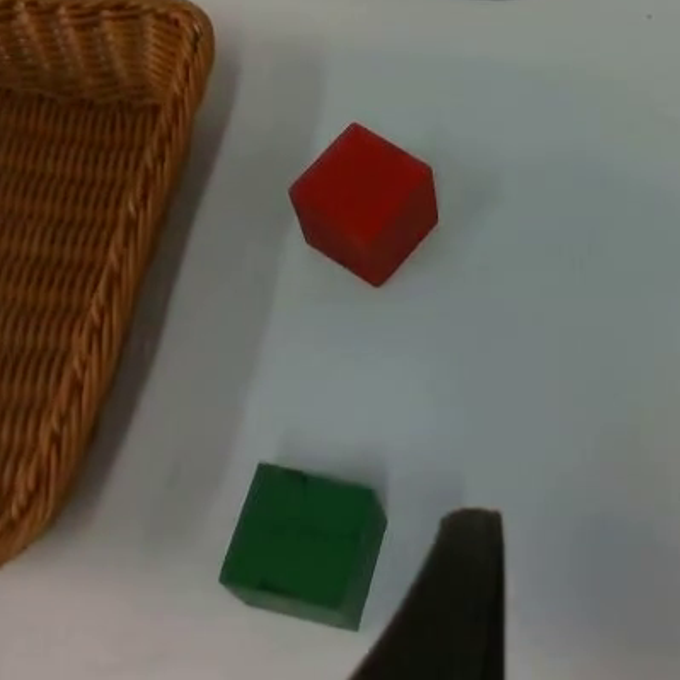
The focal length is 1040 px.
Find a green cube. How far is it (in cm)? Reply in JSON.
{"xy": [302, 542], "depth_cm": 40.9}
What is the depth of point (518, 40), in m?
0.589
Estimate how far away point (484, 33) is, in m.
0.592
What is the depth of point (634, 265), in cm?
51.9
